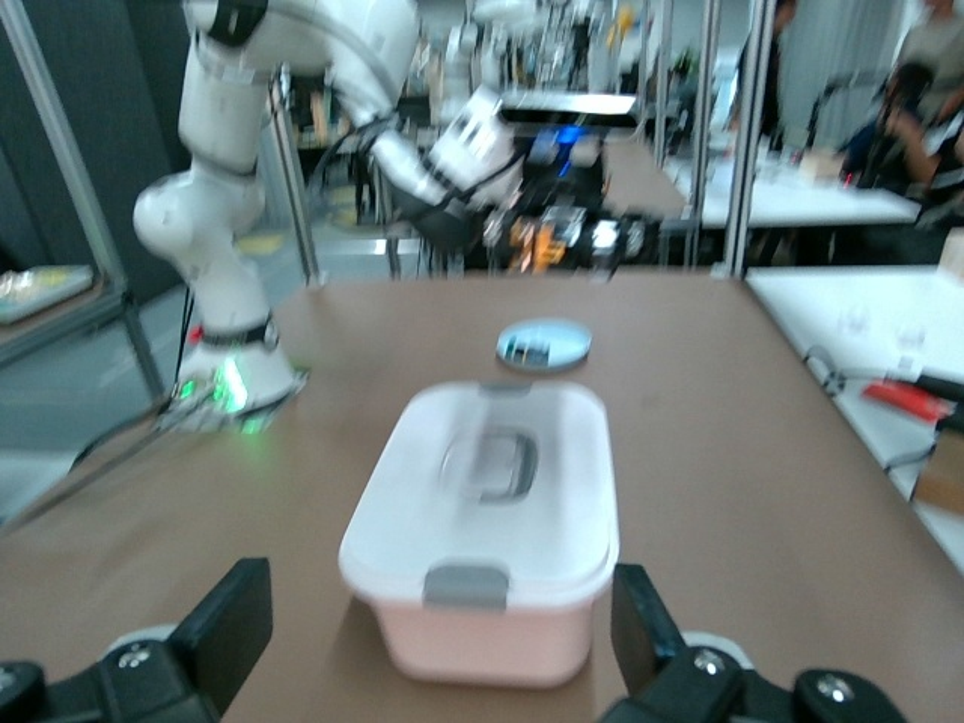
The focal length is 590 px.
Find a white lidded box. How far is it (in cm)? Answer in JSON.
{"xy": [491, 518], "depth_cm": 51.5}
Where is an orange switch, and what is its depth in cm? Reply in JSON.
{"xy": [544, 241], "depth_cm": 50.2}
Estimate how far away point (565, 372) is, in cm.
107.7
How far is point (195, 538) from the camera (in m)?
0.75
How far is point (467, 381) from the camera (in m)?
1.07
